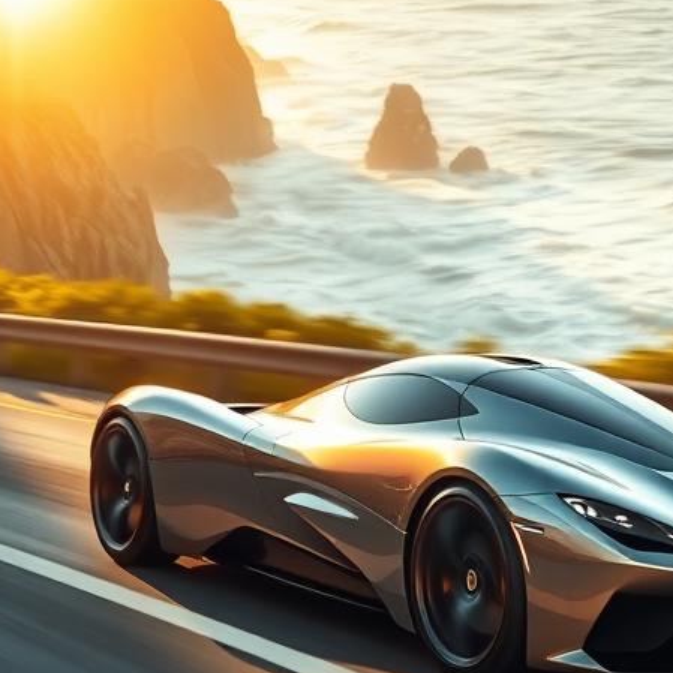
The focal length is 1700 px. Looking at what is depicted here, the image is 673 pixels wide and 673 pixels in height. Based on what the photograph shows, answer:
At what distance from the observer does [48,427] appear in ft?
43.1

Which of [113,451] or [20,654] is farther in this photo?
[113,451]

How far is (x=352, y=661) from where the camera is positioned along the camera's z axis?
6.11 m

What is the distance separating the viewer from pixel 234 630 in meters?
6.63

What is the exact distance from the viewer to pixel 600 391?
6142 mm

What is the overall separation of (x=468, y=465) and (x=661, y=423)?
2.50ft

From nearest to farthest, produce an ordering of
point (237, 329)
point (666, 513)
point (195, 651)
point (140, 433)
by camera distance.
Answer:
point (666, 513)
point (195, 651)
point (140, 433)
point (237, 329)

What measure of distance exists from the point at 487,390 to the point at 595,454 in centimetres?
62

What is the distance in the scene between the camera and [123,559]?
7.81 m

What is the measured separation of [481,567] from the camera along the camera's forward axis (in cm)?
571

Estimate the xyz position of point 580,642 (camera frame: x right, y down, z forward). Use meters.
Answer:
(0.75, 0.94, 5.22)

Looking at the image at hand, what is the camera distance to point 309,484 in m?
6.47

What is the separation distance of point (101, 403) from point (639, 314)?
46176 mm

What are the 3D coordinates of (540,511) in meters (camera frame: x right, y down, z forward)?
(0.65, 0.56, 5.37)

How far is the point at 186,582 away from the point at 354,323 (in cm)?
827

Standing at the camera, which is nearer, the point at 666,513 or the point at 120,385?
the point at 666,513

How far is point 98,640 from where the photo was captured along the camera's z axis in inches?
258

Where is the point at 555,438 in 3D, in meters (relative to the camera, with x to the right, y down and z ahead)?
(0.75, 0.35, 5.78)

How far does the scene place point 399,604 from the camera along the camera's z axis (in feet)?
19.8

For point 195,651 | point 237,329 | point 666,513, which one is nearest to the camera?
point 666,513

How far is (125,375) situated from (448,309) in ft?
179

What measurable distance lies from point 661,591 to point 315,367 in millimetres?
8035

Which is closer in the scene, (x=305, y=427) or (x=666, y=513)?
(x=666, y=513)
